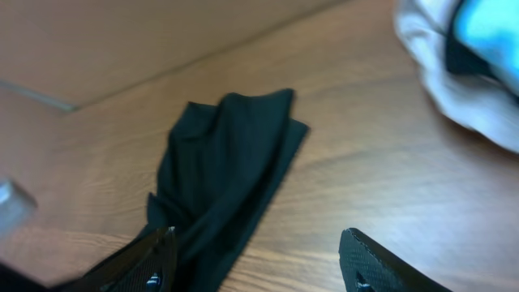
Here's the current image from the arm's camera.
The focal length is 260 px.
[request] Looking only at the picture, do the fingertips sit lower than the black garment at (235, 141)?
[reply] Yes
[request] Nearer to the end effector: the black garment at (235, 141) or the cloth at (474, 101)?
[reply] The cloth
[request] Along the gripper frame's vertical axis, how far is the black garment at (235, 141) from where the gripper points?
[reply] Down 3.8 inches
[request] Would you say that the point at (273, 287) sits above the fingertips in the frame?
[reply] No
